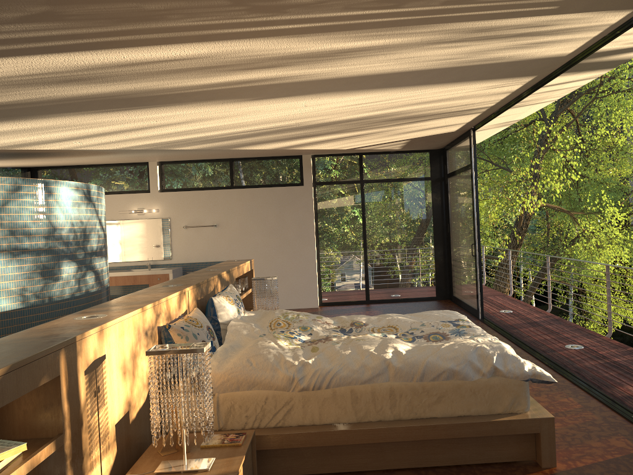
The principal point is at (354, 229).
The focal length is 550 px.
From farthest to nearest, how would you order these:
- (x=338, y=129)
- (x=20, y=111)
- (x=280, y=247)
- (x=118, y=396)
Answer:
1. (x=280, y=247)
2. (x=338, y=129)
3. (x=20, y=111)
4. (x=118, y=396)

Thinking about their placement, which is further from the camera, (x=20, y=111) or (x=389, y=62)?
(x=389, y=62)

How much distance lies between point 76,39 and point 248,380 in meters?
1.85

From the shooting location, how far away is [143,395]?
8.89 ft

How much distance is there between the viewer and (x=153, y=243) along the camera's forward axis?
873 centimetres

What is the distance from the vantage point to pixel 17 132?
2962 mm

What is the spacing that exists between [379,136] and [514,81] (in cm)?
191

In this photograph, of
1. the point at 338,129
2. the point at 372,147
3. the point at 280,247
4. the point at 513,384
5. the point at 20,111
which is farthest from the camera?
the point at 280,247

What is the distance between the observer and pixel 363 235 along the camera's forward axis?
29.4 feet

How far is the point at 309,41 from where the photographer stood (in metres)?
2.48

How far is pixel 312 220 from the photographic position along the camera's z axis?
8831mm

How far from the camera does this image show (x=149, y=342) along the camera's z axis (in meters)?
2.84

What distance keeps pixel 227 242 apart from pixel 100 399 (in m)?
6.65

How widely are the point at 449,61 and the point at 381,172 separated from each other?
5.60 metres

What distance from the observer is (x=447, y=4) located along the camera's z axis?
237cm

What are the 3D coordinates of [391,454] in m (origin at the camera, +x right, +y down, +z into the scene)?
(0.20, 1.22, 2.95)

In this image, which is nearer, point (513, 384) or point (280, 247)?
point (513, 384)

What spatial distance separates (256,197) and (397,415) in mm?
6298

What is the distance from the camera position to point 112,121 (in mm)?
3147

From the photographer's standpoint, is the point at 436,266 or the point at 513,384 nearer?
the point at 513,384

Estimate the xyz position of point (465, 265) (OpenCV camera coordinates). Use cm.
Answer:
(158, 51, 781)

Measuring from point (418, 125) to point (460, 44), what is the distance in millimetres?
2779

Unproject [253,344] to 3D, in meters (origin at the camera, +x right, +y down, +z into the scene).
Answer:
(-0.60, 0.68, 3.24)
